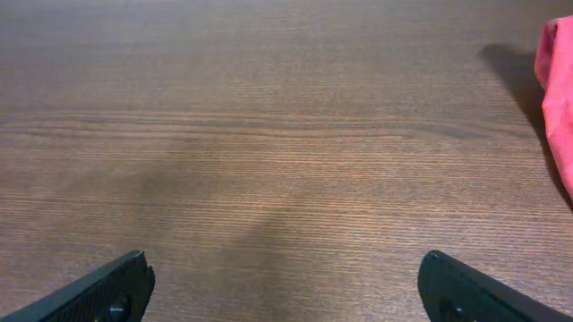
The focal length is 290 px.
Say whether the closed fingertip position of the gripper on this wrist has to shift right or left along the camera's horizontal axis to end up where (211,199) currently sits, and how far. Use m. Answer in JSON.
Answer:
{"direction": "left", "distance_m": 0.057}

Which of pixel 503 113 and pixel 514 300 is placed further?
pixel 503 113

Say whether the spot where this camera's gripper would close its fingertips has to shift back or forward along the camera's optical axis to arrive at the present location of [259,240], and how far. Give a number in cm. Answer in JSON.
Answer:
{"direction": "forward", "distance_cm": 11.3}

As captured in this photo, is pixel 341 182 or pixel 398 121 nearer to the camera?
pixel 341 182

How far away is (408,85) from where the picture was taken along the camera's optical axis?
28.9 centimetres

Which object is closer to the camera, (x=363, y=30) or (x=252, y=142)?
(x=252, y=142)

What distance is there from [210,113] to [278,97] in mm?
70

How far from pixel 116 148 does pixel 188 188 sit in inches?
3.66

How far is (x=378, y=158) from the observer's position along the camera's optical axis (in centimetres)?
24.1

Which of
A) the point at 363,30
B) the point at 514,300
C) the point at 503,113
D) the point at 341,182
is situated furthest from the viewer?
the point at 363,30

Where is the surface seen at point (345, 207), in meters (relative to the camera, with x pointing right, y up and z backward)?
(0.046, -0.036, -0.217)

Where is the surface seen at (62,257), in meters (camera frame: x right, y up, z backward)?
(-0.164, -0.072, -0.213)

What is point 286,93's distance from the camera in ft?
0.98

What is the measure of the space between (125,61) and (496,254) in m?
0.42

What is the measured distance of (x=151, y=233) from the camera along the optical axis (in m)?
0.22

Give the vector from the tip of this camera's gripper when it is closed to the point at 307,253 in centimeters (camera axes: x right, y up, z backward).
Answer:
(1.6, -2.9, -10.5)

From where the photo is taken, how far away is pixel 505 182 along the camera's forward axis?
0.22 meters

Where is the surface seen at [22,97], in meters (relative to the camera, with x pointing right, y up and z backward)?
(-0.301, 0.072, -0.332)

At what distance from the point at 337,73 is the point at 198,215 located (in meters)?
0.20

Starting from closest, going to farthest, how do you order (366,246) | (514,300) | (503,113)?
(514,300), (366,246), (503,113)

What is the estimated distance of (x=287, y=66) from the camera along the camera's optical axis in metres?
0.32

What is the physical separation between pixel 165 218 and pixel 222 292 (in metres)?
0.07

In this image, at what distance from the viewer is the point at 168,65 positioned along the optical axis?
1.130 feet

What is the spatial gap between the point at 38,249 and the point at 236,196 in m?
0.15

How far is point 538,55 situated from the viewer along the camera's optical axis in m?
0.25

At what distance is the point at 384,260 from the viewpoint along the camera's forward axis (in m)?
0.19

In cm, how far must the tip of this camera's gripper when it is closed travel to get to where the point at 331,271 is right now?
10.9
